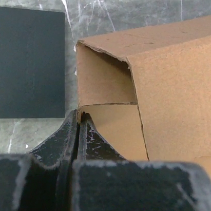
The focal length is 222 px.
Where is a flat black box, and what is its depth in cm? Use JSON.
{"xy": [28, 63], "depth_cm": 31.3}
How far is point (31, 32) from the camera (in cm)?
31.9
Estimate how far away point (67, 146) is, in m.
0.087
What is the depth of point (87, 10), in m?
0.372
